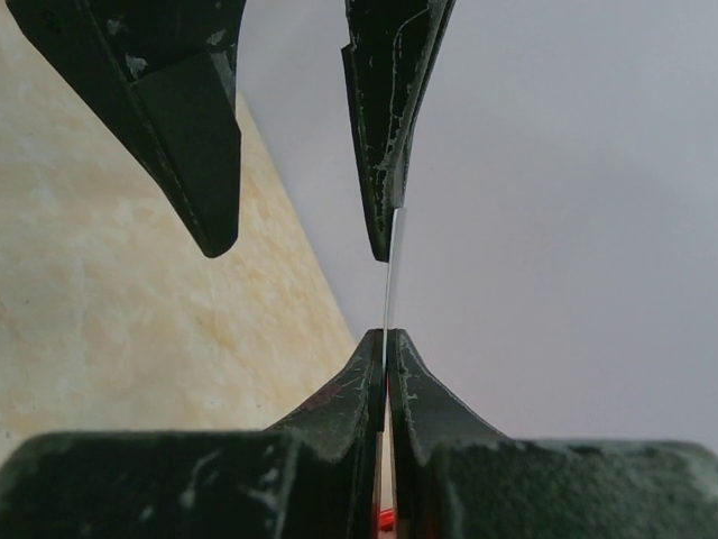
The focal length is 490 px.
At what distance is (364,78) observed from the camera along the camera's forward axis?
11.0cm

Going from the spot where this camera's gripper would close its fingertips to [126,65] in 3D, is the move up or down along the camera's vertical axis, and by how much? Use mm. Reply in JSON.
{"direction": "up", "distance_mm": 71}

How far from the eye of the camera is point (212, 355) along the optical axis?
0.387 m

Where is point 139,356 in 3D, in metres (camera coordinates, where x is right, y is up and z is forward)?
(-0.141, -0.056, 0.325)

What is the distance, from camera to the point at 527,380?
23.23 inches

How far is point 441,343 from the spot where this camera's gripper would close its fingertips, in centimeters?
48.2

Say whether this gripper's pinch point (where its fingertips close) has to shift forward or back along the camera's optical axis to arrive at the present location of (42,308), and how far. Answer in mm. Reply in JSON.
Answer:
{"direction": "forward", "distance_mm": 132}

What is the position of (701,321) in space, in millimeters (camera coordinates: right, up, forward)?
(388, -59, 515)

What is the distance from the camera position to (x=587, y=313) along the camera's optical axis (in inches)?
21.86

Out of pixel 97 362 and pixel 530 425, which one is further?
pixel 530 425

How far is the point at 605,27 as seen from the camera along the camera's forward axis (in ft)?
1.651

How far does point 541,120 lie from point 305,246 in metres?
0.321

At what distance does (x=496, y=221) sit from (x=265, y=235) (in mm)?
269

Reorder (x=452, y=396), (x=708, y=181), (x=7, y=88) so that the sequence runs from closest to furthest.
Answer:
(x=452, y=396) < (x=7, y=88) < (x=708, y=181)

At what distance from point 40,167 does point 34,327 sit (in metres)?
0.107

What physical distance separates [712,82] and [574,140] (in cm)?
14.8

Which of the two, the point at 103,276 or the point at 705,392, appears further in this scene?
the point at 705,392

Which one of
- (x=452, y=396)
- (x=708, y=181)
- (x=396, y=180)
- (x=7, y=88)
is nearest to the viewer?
(x=452, y=396)

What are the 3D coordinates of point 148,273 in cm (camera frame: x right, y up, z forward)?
(-15.1, -0.3, 36.3)

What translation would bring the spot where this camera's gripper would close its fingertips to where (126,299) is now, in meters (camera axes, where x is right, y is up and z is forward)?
(-0.162, 0.002, 0.186)

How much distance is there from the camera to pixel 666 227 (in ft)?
1.680

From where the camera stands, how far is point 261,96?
63.1 centimetres

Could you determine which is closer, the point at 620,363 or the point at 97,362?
the point at 97,362

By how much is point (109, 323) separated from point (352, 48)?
0.891 feet

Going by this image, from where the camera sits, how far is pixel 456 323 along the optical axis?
1.987 ft

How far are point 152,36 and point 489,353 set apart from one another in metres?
0.544

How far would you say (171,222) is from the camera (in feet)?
1.339
